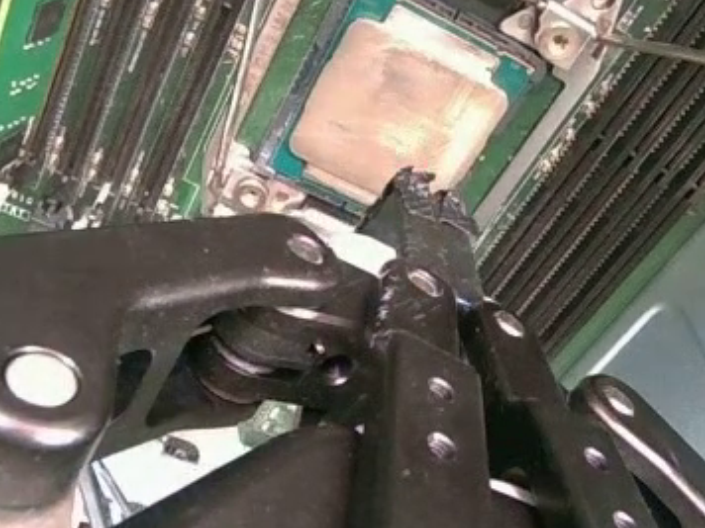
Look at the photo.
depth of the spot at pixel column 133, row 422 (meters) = 0.096
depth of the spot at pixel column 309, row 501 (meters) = 0.074
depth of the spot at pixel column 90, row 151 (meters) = 0.199
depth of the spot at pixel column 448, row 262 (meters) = 0.141
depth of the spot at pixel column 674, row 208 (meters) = 0.208
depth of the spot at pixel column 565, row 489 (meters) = 0.086
